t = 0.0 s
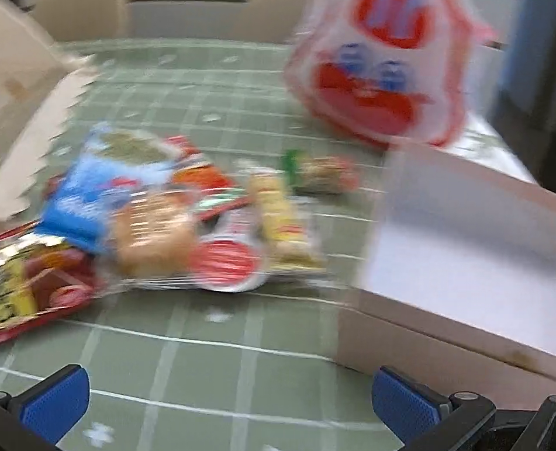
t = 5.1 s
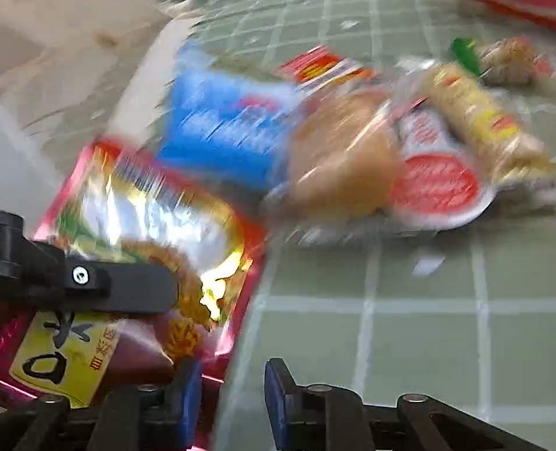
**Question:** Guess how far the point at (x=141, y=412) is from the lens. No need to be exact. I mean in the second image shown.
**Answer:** 0.08 m

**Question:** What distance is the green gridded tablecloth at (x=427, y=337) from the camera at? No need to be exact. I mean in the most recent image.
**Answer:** 0.17 m

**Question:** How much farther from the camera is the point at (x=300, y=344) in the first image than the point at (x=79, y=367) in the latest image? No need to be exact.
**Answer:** 0.14 m

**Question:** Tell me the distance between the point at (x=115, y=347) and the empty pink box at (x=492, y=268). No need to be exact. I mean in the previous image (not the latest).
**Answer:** 0.31 m

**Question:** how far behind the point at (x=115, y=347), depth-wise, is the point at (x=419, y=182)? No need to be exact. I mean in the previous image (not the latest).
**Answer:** 0.12 m

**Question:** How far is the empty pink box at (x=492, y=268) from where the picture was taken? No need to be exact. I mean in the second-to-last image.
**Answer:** 0.35 m

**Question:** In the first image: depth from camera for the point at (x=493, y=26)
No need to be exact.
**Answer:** 1.21 m

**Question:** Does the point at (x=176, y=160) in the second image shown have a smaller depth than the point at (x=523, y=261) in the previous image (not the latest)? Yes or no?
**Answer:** Yes

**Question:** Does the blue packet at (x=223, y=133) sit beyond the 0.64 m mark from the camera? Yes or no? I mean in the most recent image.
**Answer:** No

